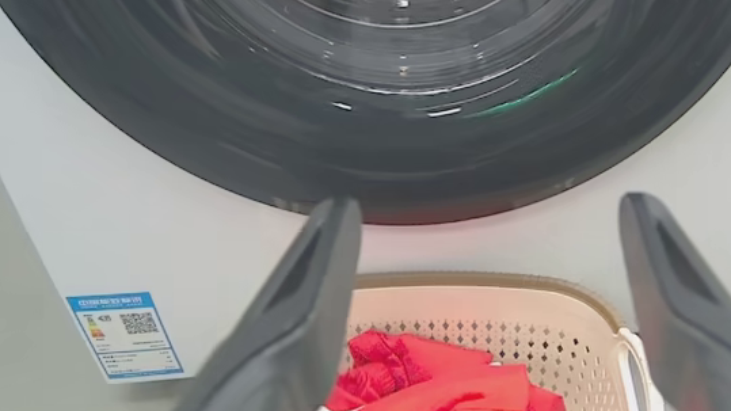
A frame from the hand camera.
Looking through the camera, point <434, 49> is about 43.0 cm away.
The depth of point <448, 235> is 49.9 cm.
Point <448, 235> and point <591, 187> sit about 11.3 cm from each other.
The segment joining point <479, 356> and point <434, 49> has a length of 23.9 cm.
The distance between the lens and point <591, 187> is 46.2 cm.
